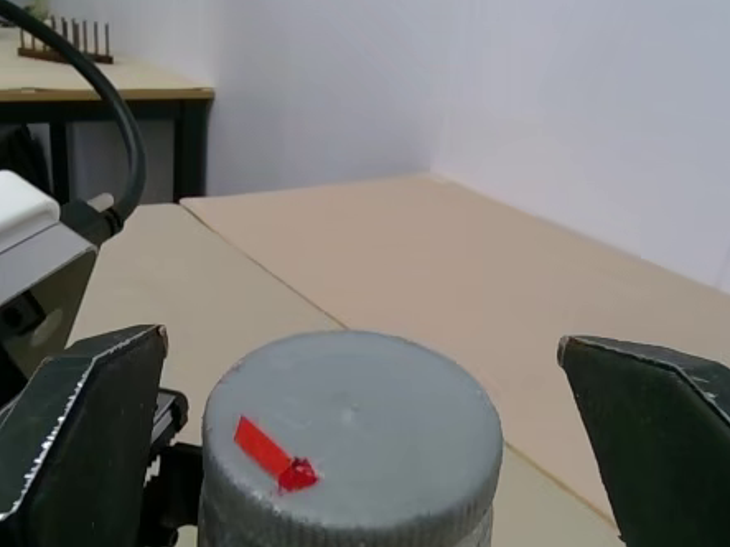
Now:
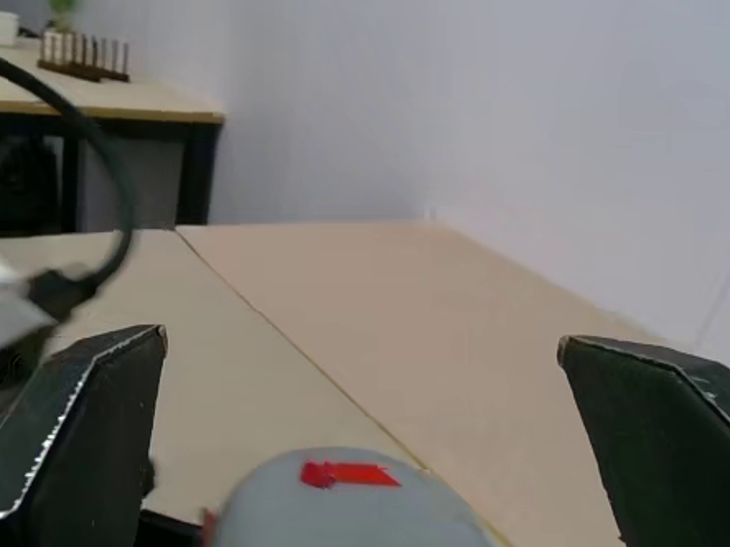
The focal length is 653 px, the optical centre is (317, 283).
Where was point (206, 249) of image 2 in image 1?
[213, 218]
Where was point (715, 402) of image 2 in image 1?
on the gripper
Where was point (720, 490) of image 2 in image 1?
on the gripper
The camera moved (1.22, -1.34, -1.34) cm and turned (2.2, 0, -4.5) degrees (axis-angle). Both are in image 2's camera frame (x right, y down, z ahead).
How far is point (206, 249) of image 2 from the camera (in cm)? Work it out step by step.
In image 1: (213, 218)
Lens distortion: small
Corrected for the turn = (213, 218) rotated by (-2.2, 0, 4.5) degrees = (218, 235)
Shift in y = 235 - 249 = -14 px
Pixels from centre = 235 - 283 = -48 px
Depth = (focal length × move down - pixels from centre × move ahead) / shift = (653 × (-1.34) - (-48) × (-1.34)) / (-14) = (-875.02 - 64.32) / (-14) = -939.34 / (-14) = 67.1 cm
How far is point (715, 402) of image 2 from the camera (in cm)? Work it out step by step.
In image 1: it moves with the camera, so can't triangulate
Depth ≈ 7.0 cm
